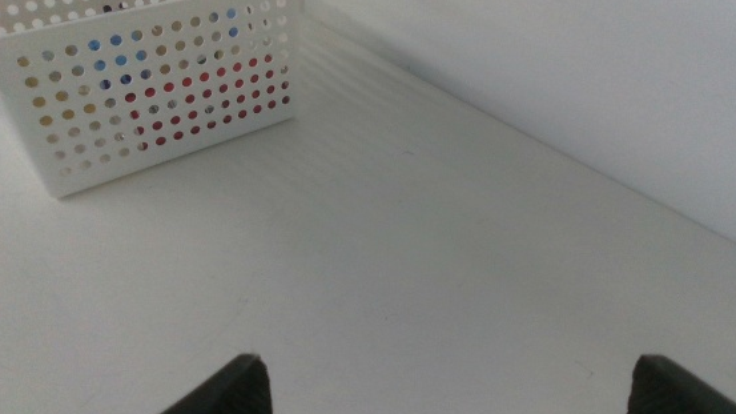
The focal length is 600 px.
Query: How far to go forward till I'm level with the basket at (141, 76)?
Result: Approx. 0.379 m
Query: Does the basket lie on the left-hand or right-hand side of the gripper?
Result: Left
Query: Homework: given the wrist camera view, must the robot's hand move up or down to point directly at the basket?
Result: Up
